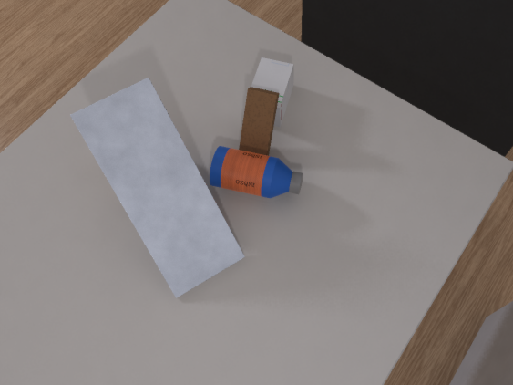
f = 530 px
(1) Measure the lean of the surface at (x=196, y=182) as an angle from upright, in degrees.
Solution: 54°
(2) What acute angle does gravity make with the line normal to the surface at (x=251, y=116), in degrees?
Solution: 47°
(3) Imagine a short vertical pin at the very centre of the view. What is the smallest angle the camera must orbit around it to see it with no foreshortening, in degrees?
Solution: 66°
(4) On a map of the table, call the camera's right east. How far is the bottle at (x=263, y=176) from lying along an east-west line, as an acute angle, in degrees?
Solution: 15°
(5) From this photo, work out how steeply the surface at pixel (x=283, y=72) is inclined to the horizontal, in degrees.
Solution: 0°
